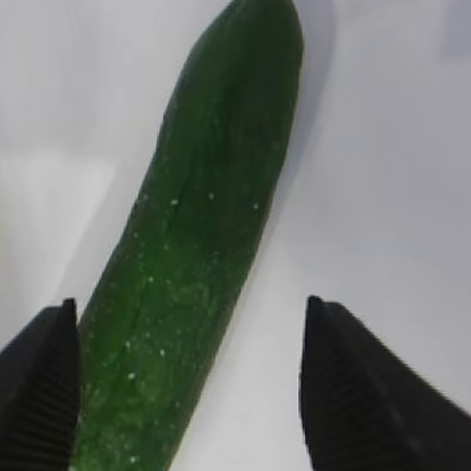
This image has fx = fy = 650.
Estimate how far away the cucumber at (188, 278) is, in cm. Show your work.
Actual size ≈ 3.6 cm
Endpoints: (116, 250), (238, 298)
Apparent size = √((238 - 116)² + (298 - 250)²) = 131 px
Distance from the camera = focal length × actual size / apparent size = 650 × 3.6 / 131 = 17.9 cm
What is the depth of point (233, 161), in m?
0.17
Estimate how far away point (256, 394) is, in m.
0.20
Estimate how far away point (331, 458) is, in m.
0.10
